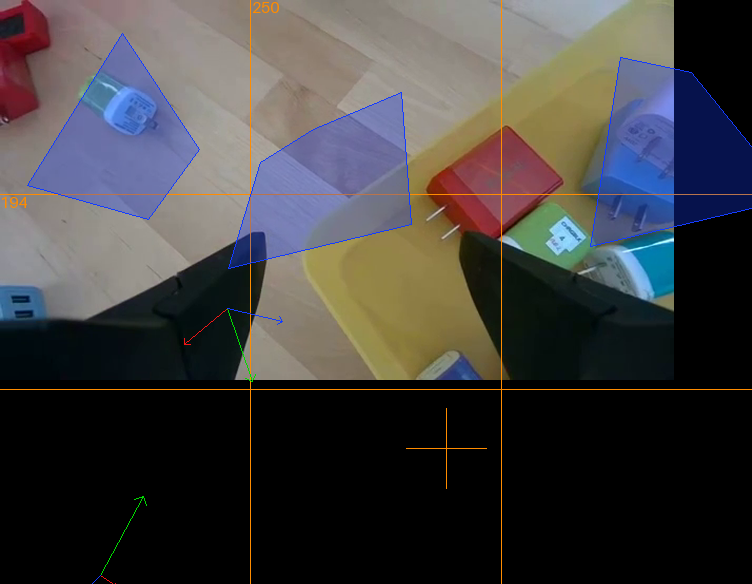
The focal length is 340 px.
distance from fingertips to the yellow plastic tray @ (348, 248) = 0.10 m
